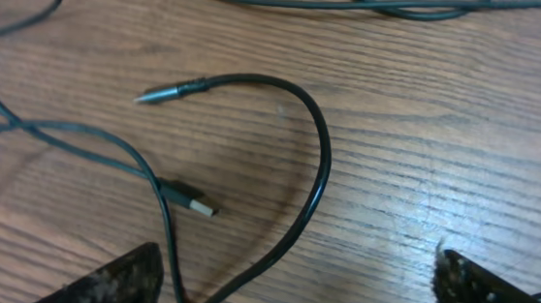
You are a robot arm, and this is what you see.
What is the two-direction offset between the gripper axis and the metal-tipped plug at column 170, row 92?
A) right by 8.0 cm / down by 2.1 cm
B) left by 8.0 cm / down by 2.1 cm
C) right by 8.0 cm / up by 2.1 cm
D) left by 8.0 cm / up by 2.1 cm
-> D
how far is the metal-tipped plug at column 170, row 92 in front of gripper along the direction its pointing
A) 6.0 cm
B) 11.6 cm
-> B
